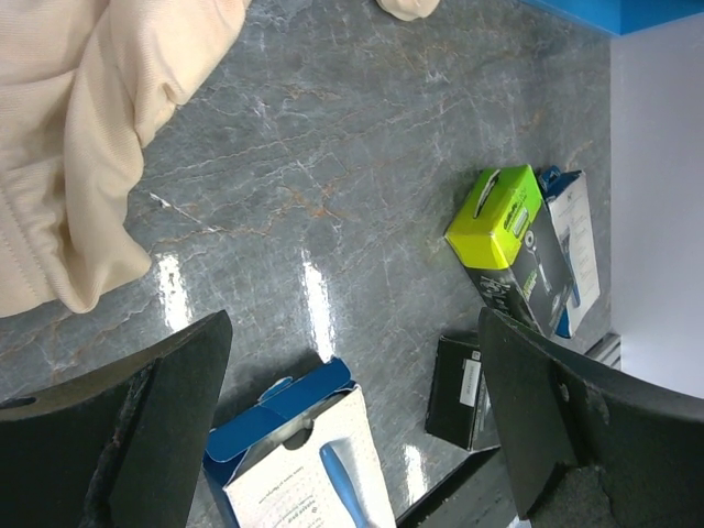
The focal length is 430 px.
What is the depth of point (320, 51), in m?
0.31
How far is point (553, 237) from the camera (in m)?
0.47
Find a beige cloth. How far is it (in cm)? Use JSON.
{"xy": [96, 72], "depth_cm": 19.5}
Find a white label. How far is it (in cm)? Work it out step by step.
Position in the image: (470, 367)
Endpoints: (467, 404), (473, 361)
Apparent size = √((473 - 467)² + (404 - 361)²) = 43 px
True size ≈ 4.0 cm
Depth = focal length · true size / apparent size = 430 · 4.0 / 43 = 40.0 cm
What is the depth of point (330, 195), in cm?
32.4
